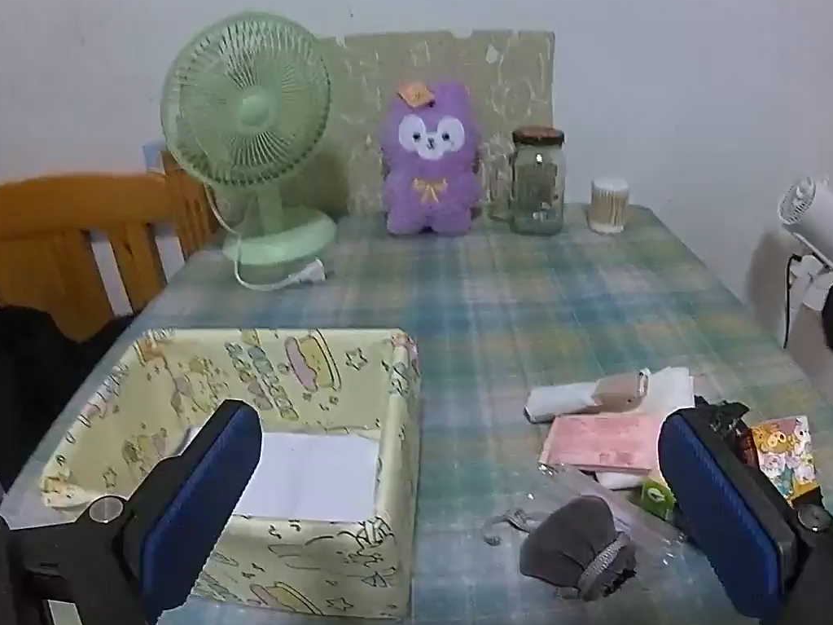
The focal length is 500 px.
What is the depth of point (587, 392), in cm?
34.5
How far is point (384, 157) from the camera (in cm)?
76.2
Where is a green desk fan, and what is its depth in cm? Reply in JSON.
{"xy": [245, 97], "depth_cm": 51.2}
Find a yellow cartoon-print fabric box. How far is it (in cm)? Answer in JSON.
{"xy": [304, 380], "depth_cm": 32.4}
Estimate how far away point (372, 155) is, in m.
0.765
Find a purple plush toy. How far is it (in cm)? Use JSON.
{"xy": [431, 144], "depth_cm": 67.5}
